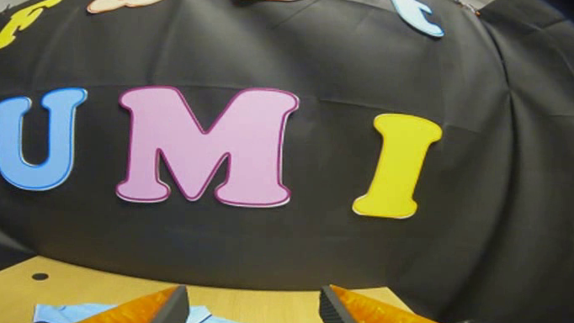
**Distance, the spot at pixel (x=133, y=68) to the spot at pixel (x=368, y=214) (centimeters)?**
They're about 66.7cm apart.

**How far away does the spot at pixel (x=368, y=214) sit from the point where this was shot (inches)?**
That's 23.2in.

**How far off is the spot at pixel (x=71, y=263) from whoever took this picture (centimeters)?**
51.5cm from the camera.

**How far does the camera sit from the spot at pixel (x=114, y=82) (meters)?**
Around 0.443m.

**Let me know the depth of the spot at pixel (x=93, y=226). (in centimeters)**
Somewhere near 49.4cm.

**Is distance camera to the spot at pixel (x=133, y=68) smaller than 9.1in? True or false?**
False.

